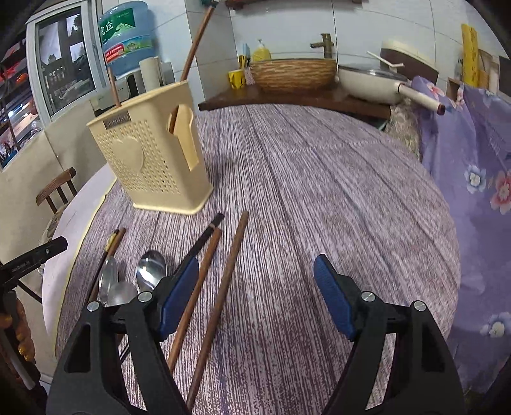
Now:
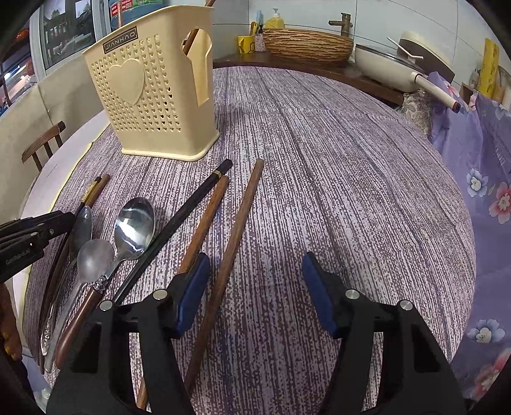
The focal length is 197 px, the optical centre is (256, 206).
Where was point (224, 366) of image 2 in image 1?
[220, 369]
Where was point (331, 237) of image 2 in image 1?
[302, 271]
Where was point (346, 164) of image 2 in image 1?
[322, 203]
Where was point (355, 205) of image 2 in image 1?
[326, 241]
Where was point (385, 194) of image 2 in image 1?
[357, 225]
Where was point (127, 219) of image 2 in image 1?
[145, 267]
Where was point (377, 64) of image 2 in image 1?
[360, 82]
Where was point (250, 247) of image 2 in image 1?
[238, 283]
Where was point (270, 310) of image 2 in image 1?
[253, 329]
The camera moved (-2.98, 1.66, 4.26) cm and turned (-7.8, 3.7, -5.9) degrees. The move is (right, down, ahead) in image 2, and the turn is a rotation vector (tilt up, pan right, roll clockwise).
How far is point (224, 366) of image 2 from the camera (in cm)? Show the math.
Same point in image 1: (220, 369)
Lens distortion: too large to triangulate
Estimated depth: about 8.4 cm
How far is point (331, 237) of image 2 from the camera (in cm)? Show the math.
Same point in image 1: (302, 271)
Lens distortion: small
Corrected for the turn = (302, 271) rotated by (7.8, -3.7, 5.9) degrees = (282, 245)
Shift in x = 282 - 331 = -49 px
Pixels from centre = 282 - 256 = 26 px
Depth = (focal length * move right - pixels from centre * move ahead) / shift = (197 * (-2.98) - 26 * 4.26) / (-49) = (-587.06 - 110.76) / (-49) = -697.82 / (-49) = 14.2 cm
